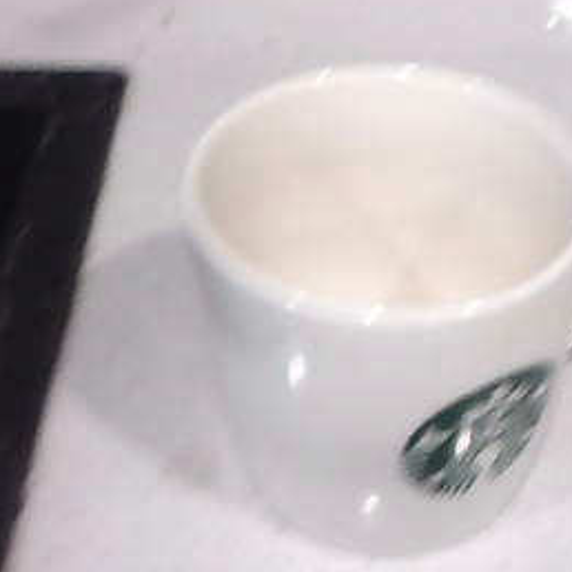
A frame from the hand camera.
Q1. How wide is the white mug @ (x=409, y=253), for grasping purposes in inches? Answer in JSON.
A1. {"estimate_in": 3.5}

Q2. Work out how far the white mug @ (x=409, y=253) is from the camera's viewpoint. Use inches. Answer in JSON.
A2. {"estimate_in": 10.9}

